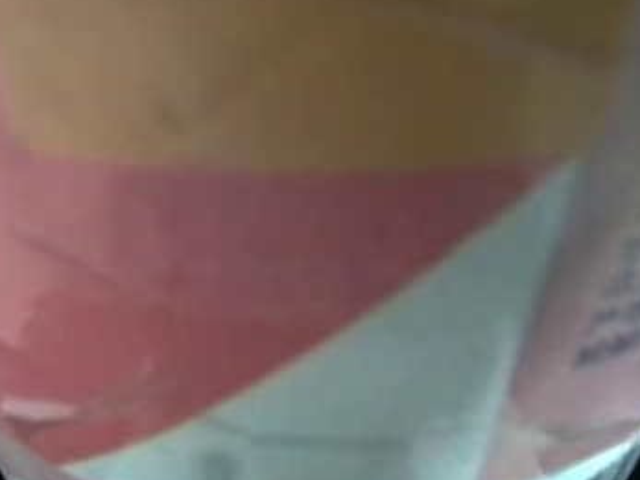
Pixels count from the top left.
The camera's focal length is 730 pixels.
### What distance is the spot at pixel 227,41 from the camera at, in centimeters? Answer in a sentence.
From the viewpoint of this photo, the spot at pixel 227,41 is 4.3 centimeters away.

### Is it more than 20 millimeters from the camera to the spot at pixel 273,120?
yes

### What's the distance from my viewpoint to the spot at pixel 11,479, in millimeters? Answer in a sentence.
The spot at pixel 11,479 has a depth from the camera of 66 millimeters.

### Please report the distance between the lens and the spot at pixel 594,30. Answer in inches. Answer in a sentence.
The depth of the spot at pixel 594,30 is 1.8 inches.

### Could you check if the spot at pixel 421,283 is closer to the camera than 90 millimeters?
yes

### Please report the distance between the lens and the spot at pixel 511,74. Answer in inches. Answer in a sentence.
From the viewpoint of this photo, the spot at pixel 511,74 is 1.8 inches away.

